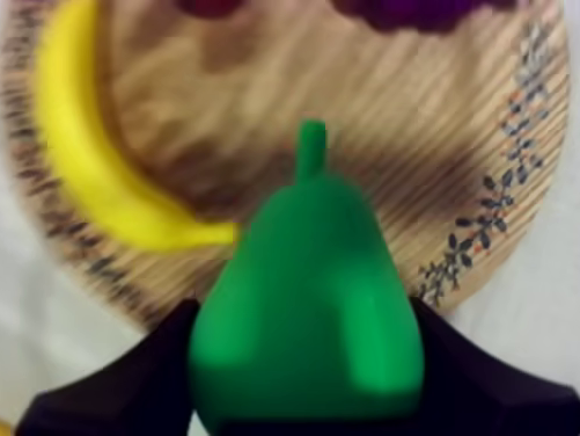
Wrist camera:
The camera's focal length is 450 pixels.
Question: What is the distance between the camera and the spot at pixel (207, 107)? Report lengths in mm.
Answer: About 229 millimeters.

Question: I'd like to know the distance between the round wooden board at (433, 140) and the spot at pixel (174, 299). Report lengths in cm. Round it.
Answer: Best guess: 17 centimeters.

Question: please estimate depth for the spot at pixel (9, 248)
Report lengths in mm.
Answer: I'd say 273 millimeters.

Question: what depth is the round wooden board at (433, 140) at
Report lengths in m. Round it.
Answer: Roughly 0.22 meters from the viewpoint.

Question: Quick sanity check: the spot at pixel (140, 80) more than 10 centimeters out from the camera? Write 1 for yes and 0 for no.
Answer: 1

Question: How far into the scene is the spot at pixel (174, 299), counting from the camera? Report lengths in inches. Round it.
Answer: 10 inches from the camera.

